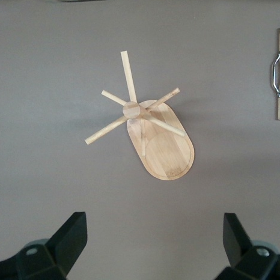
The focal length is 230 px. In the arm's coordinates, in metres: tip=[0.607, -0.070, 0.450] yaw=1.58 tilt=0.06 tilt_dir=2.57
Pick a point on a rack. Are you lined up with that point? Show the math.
Rack: pixel (162, 147)
Going straight down, the gripper lands at: (160, 155)
Gap right in the picture ≈ 0.004 m
Gap up in the picture ≈ 0.021 m
Picture right, in the arm's axes = (cos(yaw), sin(yaw)) = (cos(1.58), sin(1.58)) = (-0.009, 1.000)
Picture up, in the arm's axes = (-sin(yaw), cos(yaw)) = (-1.000, -0.009)
Move = gap right × picture right + gap up × picture up = 0.004 × (-0.009, 1.000) + 0.021 × (-1.000, -0.009) = (-0.021, 0.004) m
New position = tip + move = (0.607, -0.070) + (-0.021, 0.004) = (0.586, -0.066) m
Length of the move = √((-0.021)² + 0.004²) = 0.021 m
Lined up (within 0.02 m)? 0.021 ≥ 0.02, so no
